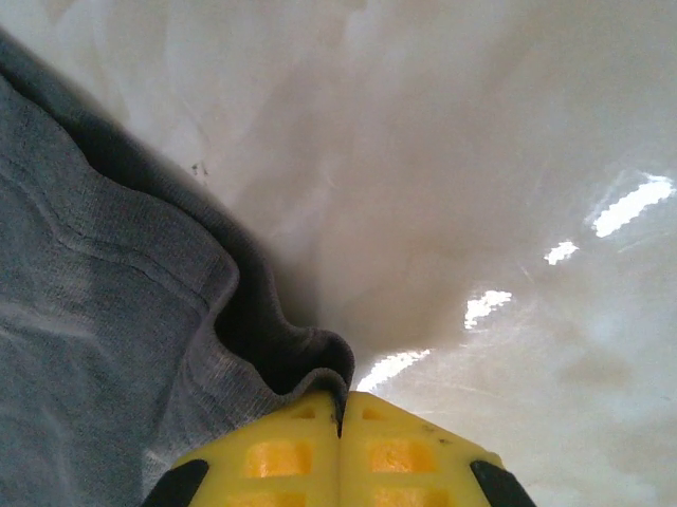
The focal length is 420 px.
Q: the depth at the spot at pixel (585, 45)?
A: 67mm.
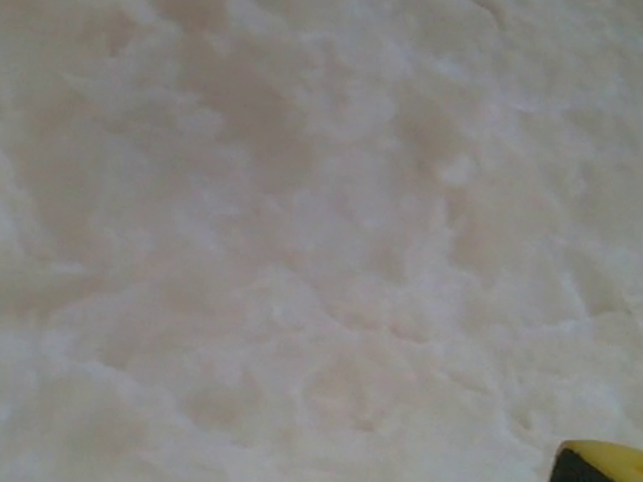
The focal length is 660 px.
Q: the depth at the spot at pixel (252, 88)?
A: 295mm.
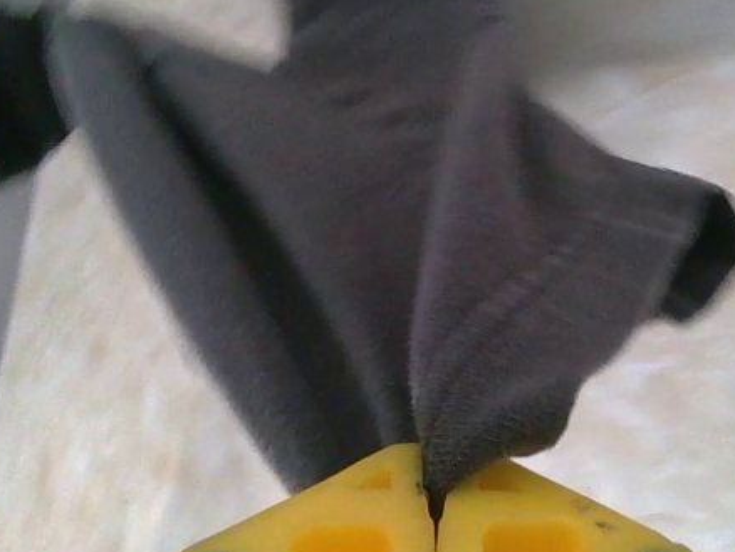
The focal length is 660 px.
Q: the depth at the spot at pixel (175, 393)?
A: 503mm.
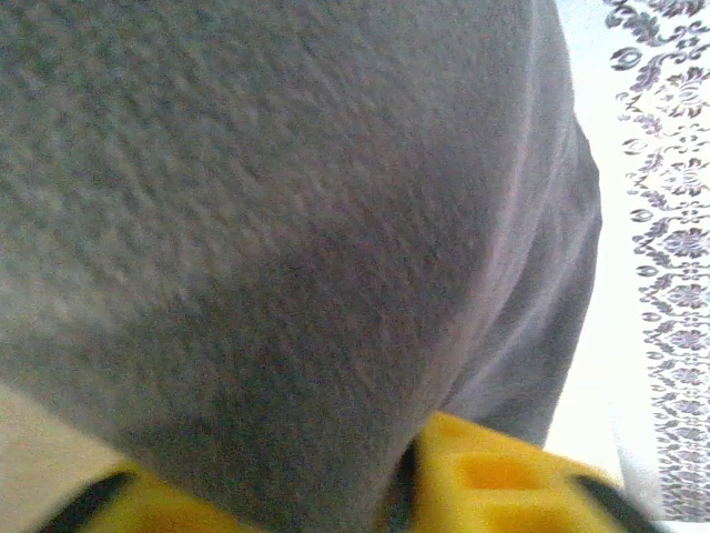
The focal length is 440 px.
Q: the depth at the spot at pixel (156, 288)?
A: 52mm.
